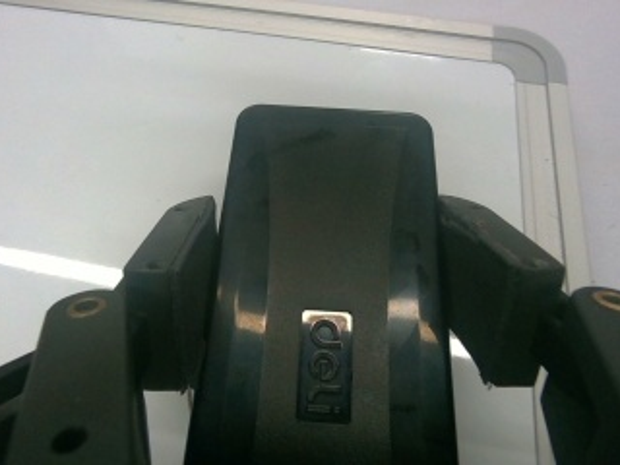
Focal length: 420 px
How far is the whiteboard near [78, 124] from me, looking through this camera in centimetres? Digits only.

13.9

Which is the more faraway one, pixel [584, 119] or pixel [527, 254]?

pixel [584, 119]

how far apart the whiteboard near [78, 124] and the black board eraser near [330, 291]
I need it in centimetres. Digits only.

11.2

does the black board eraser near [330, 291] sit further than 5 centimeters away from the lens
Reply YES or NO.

YES

